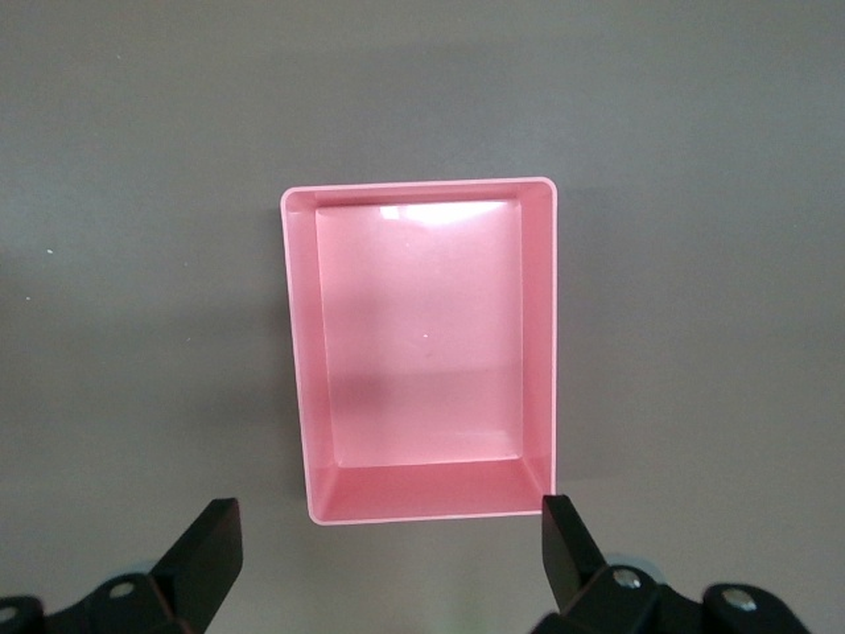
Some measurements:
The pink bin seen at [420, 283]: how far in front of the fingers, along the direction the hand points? ~39.9 cm.
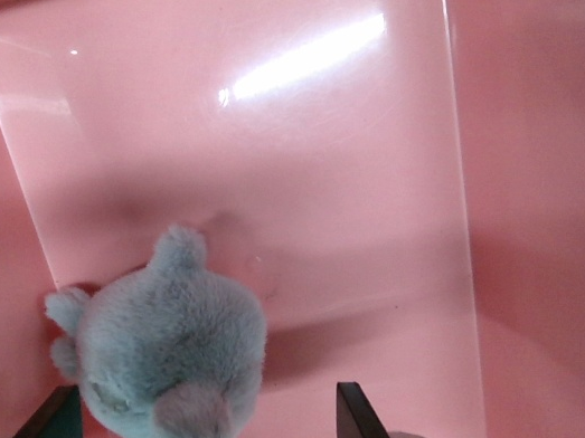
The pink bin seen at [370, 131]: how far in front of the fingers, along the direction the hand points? ~5.2 cm.
